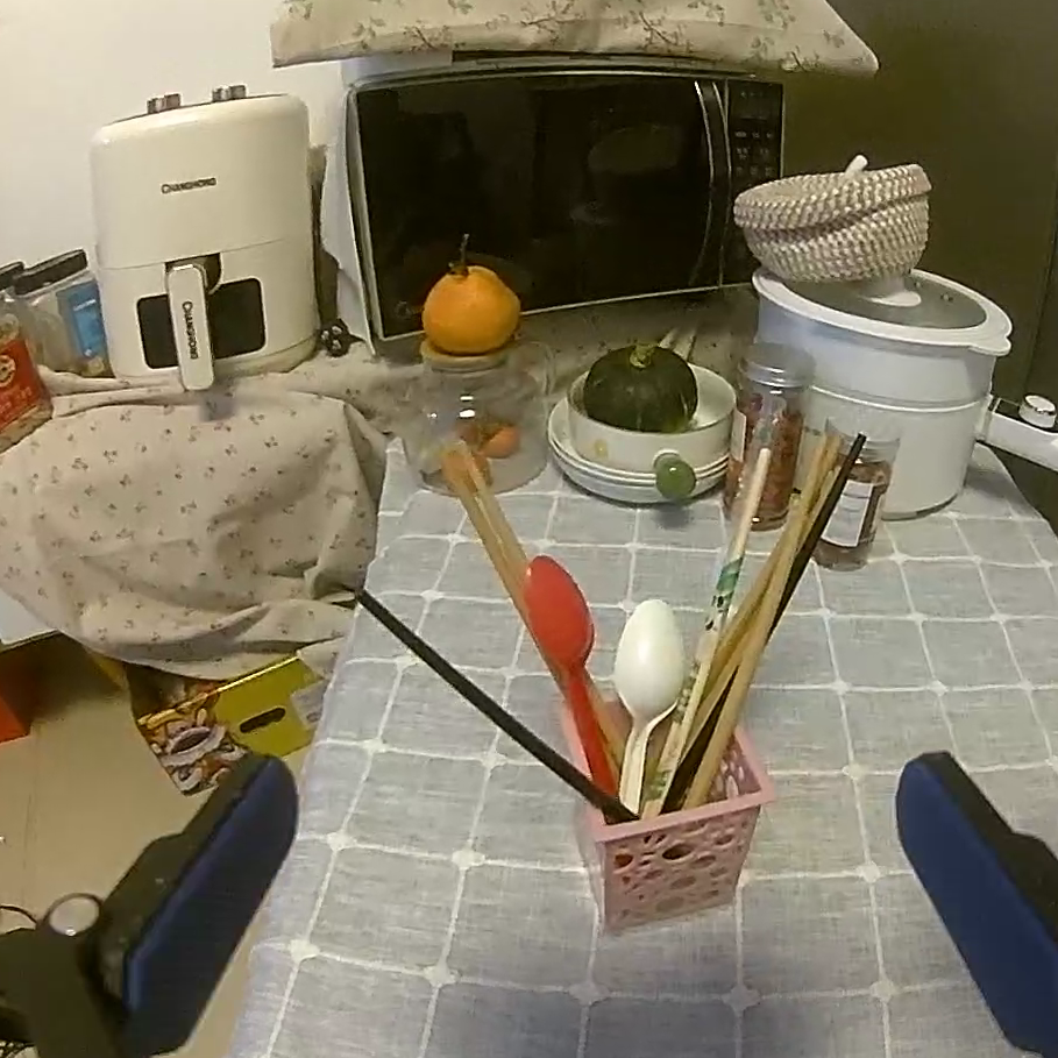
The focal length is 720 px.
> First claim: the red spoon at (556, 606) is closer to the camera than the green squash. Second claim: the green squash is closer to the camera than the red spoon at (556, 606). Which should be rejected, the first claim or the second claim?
The second claim
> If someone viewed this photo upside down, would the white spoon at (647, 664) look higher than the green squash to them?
Yes
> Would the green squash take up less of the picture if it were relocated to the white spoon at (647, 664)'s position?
No
